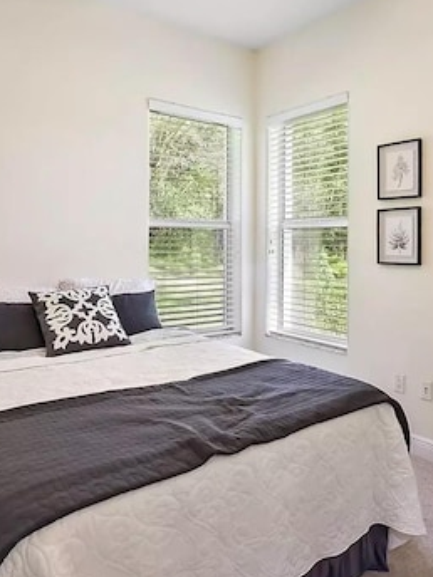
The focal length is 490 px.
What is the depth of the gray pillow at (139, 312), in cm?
302.1
